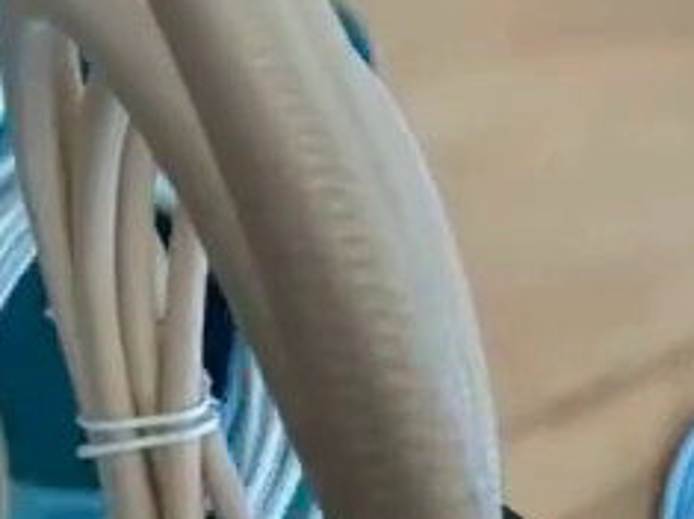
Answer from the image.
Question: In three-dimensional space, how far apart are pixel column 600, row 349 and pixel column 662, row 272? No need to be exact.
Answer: Approximately 0.06 metres.

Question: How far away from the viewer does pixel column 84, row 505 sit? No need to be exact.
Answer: Approximately 0.27 metres.

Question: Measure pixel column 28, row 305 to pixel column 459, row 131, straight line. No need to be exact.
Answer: Approximately 0.19 metres.

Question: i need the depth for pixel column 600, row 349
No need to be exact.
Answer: Approximately 0.42 metres.

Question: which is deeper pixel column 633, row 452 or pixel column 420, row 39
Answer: Pixel column 633, row 452.

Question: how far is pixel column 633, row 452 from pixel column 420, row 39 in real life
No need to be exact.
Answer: Approximately 0.21 metres.

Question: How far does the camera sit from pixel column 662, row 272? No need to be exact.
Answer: Approximately 0.45 metres.

